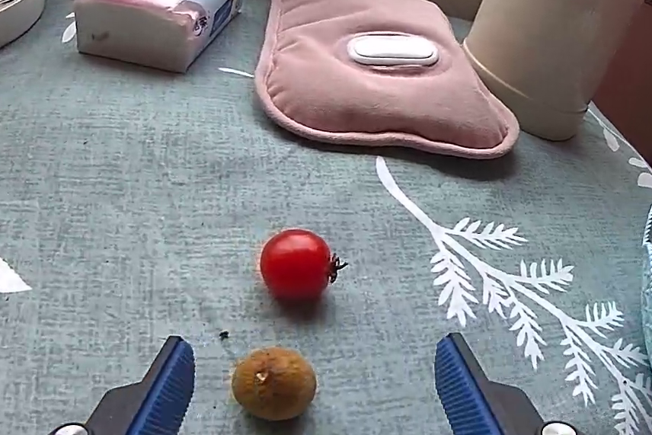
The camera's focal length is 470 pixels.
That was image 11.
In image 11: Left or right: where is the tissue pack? left
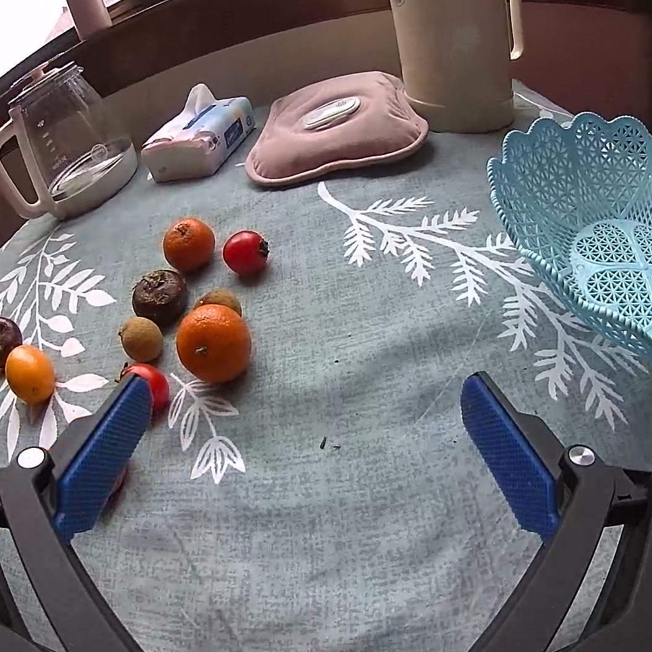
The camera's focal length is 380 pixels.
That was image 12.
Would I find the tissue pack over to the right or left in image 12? left
